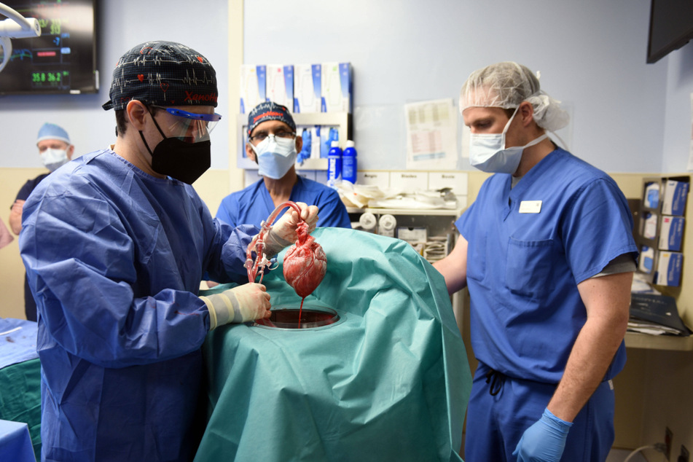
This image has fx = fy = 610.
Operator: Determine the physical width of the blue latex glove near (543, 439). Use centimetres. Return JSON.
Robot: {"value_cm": 9.2}
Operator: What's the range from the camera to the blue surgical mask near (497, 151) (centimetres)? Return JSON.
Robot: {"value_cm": 146.3}
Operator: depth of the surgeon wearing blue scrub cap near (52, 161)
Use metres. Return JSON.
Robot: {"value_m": 2.761}
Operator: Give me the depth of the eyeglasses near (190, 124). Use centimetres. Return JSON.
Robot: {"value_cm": 113.6}
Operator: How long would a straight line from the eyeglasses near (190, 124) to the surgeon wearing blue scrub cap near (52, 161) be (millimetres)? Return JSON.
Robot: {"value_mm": 1935}
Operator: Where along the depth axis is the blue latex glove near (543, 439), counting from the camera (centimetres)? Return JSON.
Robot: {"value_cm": 127.7}
